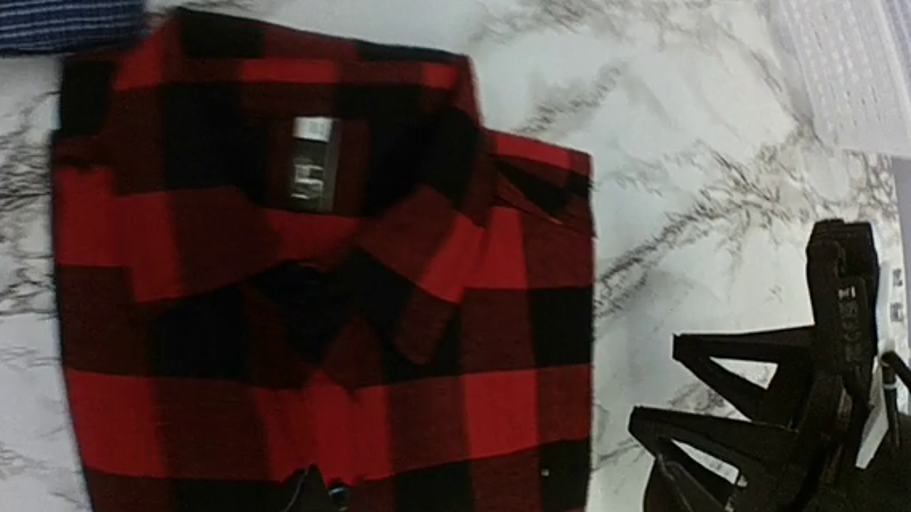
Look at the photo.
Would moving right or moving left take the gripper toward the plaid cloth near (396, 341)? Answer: left
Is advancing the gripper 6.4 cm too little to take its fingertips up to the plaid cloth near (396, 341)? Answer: Yes.
